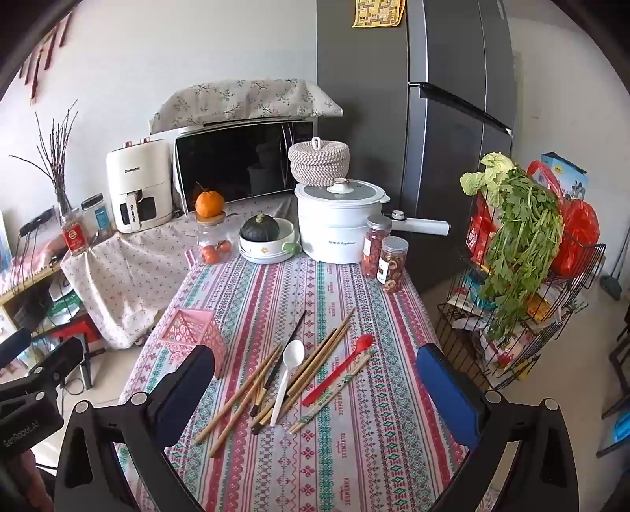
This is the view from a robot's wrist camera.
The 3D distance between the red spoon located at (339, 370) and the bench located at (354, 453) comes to 5.7 inches.
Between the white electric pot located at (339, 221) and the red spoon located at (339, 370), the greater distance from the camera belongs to the white electric pot.
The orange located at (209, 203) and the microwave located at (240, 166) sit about 7.4 inches from each other.
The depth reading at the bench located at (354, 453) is 10.2 inches.
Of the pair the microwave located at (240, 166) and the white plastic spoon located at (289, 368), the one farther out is the microwave.
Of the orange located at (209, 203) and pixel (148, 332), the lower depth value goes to the orange located at (209, 203).
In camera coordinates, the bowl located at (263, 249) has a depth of 23.2 inches.
